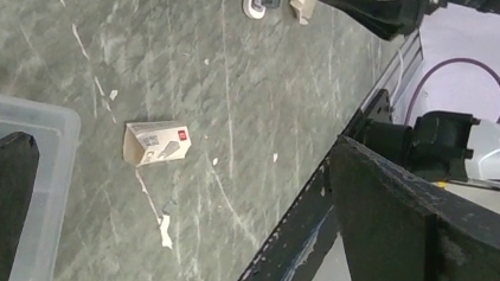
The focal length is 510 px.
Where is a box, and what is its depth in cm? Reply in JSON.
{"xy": [155, 142], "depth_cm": 39.3}
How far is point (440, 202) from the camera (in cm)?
9.5
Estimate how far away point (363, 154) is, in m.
0.123
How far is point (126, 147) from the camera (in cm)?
39.5
